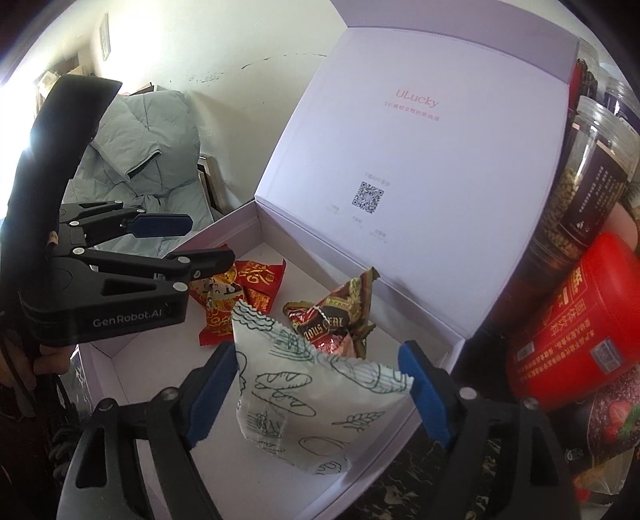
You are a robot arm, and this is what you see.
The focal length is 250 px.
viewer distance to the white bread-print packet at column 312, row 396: 10 cm
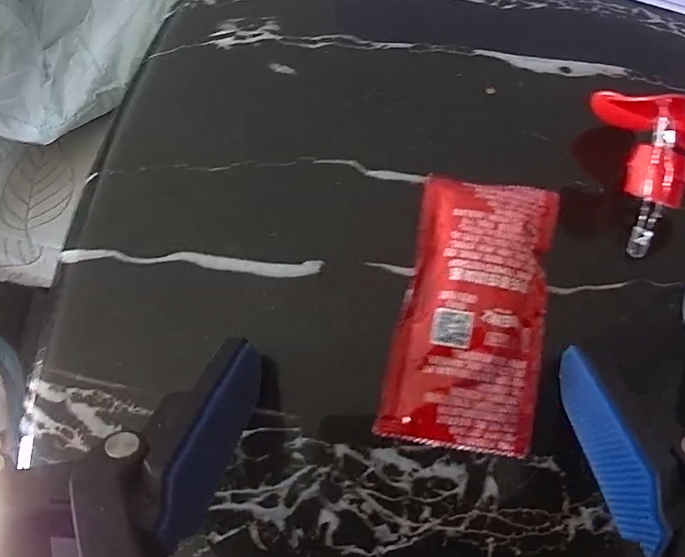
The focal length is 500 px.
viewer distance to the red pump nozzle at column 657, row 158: 11 cm
